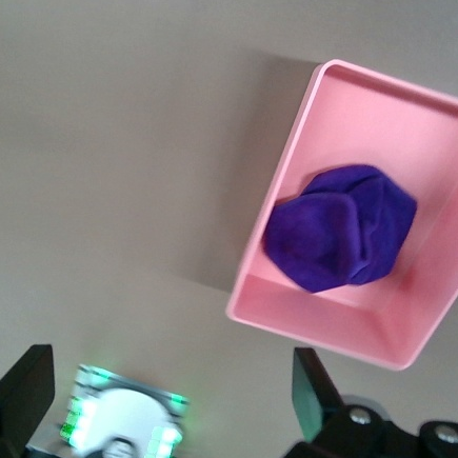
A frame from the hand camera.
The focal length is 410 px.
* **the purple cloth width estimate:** 15.7 cm
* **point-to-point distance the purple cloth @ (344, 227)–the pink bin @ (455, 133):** 17.1 cm
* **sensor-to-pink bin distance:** 48.2 cm
